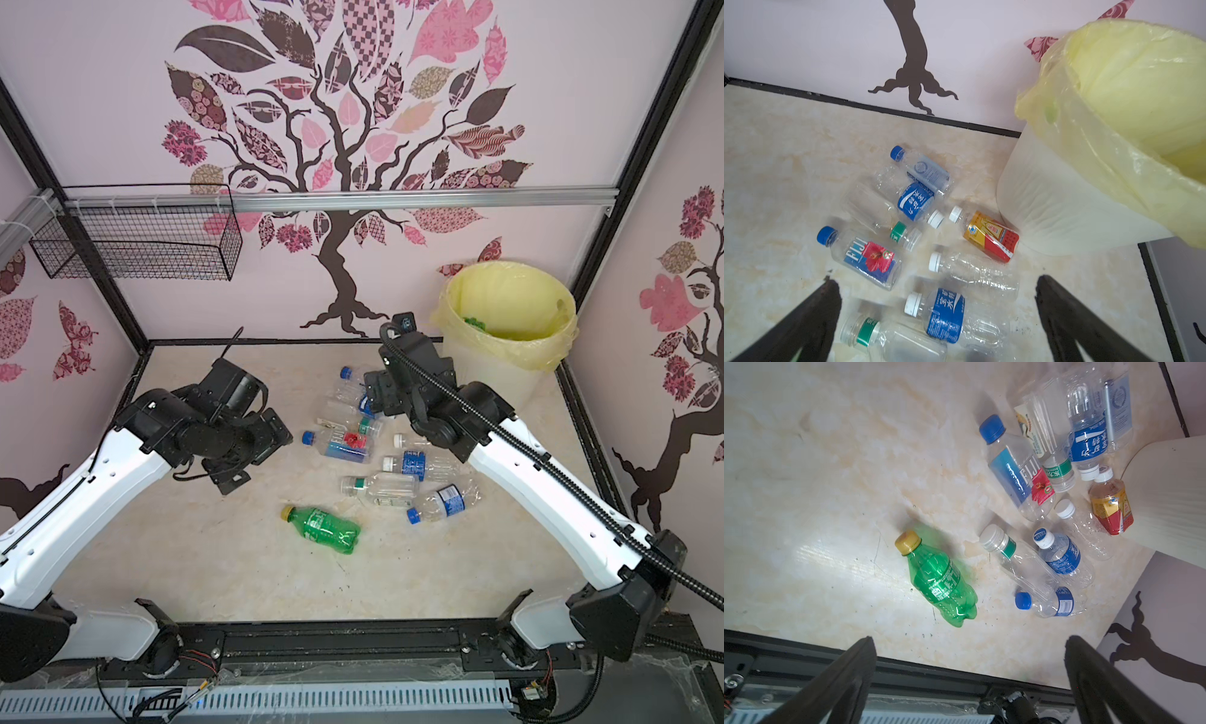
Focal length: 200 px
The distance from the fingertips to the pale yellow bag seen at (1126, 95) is 44.3cm.
